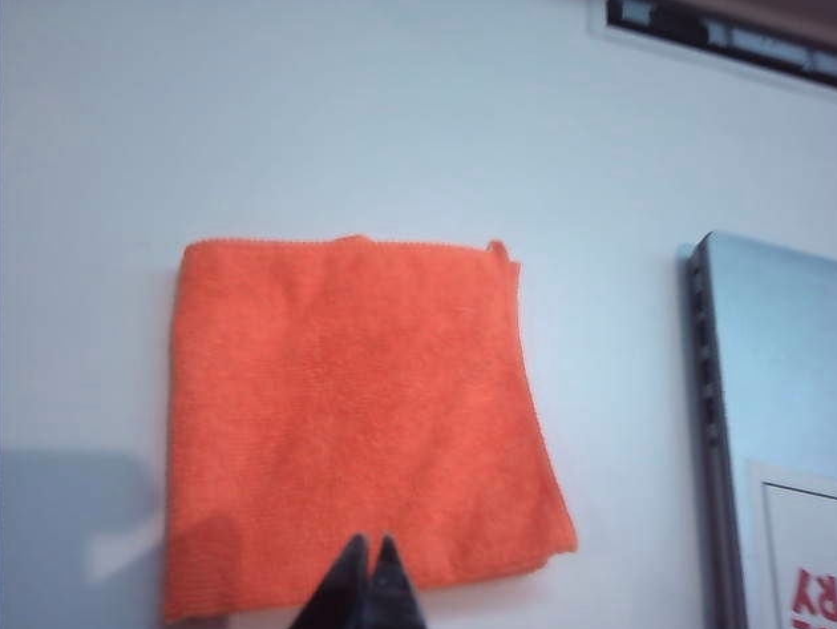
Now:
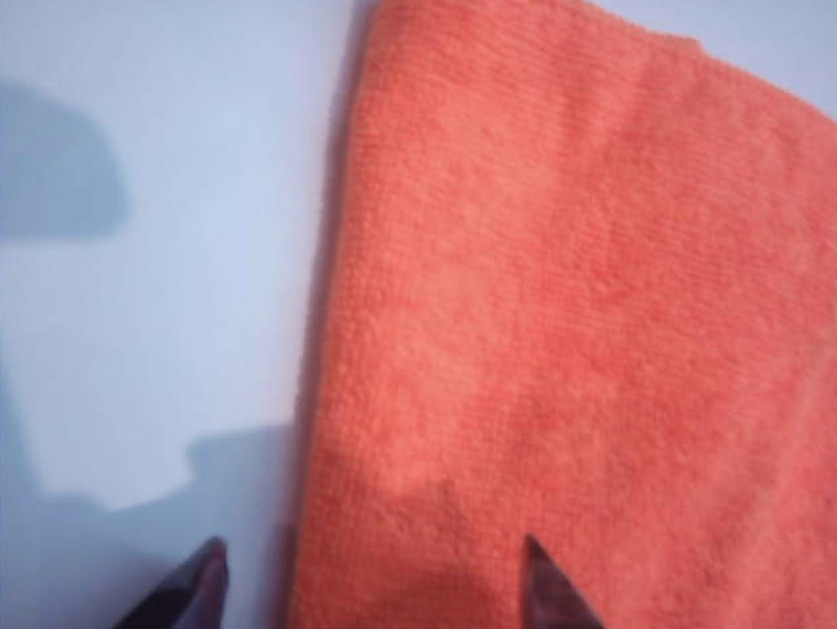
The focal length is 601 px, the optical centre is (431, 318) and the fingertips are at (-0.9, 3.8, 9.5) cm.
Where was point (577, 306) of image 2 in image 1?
[307, 383]
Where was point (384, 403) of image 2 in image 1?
[197, 457]
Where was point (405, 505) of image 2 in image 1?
[215, 505]
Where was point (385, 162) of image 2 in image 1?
[184, 344]
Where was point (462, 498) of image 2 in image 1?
[249, 495]
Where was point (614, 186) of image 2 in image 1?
[318, 319]
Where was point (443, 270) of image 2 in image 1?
[223, 385]
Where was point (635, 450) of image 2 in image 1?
[346, 446]
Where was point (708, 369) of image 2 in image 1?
[386, 394]
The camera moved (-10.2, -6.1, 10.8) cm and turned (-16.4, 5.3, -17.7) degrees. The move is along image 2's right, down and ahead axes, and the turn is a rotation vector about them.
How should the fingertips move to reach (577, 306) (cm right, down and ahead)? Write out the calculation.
Same point in image 1: (307, 383)
Lens distortion: small
With the camera's turn undone = (307, 383) rotated by (16.4, -5.3, 17.7) degrees = (258, 160)
Disparity in x = 258 - 577 = -319 px
Pixels from centre = 258 - 431 = -173 px
Depth = (focal length * move right - pixels from centre * move ahead) / disparity = (601 * (-10.2) - (-173) * 10.8) / (-319) = (-6130.2 - (-1868.4)) / (-319) = -4261.8 / (-319) = 13.4 cm
Right of the camera = (x - centre x) * depth / focal length = (577 - 431) * 13.4 / 601 = 3.3 cm
Down from the camera = (y - centre y) * depth / focal length = (306 - 318) * 13.4 / 601 = -0.3 cm
From the fingertips = (right, down, depth) - fingertips = (3.3, -0.3, 13.4) - (-0.9, 3.8, 9.5) = (4.2, -4.1, 3.9) cm
Would the fingertips close on that exact spot? no
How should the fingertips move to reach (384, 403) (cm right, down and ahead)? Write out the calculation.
Same point in image 1: (197, 457)
Lens distortion: small
With the camera's turn undone = (197, 457) rotated by (16.4, -5.3, 17.7) degrees = (127, 198)
Disparity in x = 127 - 384 = -257 px
Pixels from centre = 127 - 431 = -304 px
Depth = (focal length * move right - pixels from centre * move ahead) / disparity = (601 * (-10.2) - (-304) * 10.8) / (-257) = (-6130.2 - (-3283.2)) / (-257) = -2847 / (-257) = 11.1 cm
Right of the camera = (x - centre x) * depth / focal length = (384 - 431) * 11.1 / 601 = -0.9 cm
Down from the camera = (y - centre y) * depth / focal length = (403 - 318) * 11.1 / 601 = 1.6 cm
From the fingertips = (right, down, depth) - fingertips = (-0.9, 1.6, 11.1) - (-0.9, 3.8, 9.5) = (0.0, -2.2, 1.6) cm
Would the fingertips close on that exact spot? no
